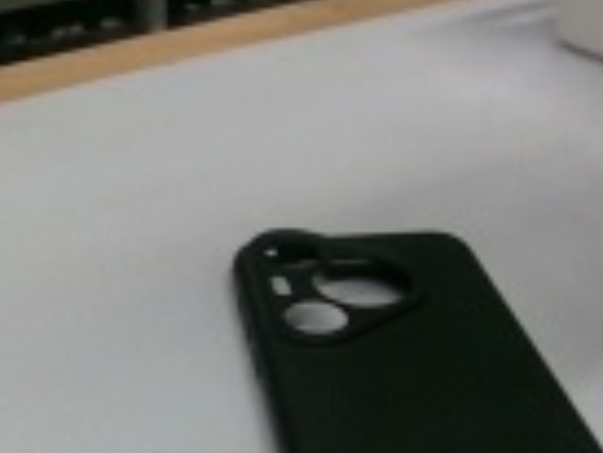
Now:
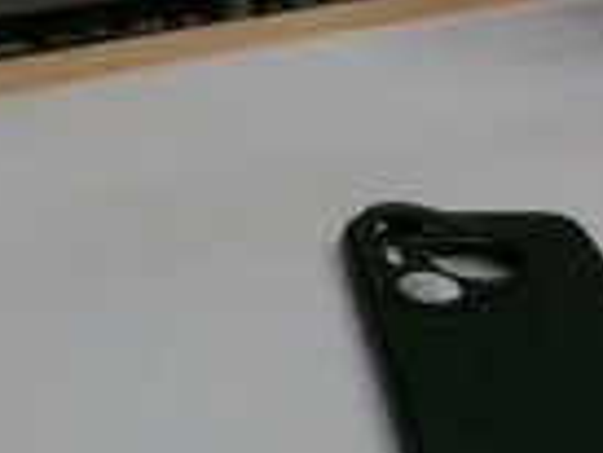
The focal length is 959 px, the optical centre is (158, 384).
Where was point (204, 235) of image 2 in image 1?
[98, 270]
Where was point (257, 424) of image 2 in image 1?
out of view
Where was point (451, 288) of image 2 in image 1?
[335, 316]
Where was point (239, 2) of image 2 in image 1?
[155, 5]
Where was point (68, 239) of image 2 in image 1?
out of view
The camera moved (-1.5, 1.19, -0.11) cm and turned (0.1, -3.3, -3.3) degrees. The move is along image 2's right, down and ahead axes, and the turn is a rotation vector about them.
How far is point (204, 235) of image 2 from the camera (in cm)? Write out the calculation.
Same point in image 1: (98, 270)
Lens distortion: small
Corrected for the turn = (98, 270) rotated by (-0.1, 3.3, 3.3) degrees = (160, 270)
Parallax in x = 160 - 204 = -44 px
Pixels from centre = 160 - 158 = 2 px
Depth = (focal length * move right - pixels from centre * move ahead) / parallax = (959 * (-1.5) - 2 * (-0.11)) / (-44) = (-1438.5 - (-0.22)) / (-44) = -1438.28 / (-44) = 32.7 cm
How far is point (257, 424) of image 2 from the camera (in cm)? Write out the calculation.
Same point in image 1: out of view, so can't triangulate
Estimated depth ~ 24.3 cm
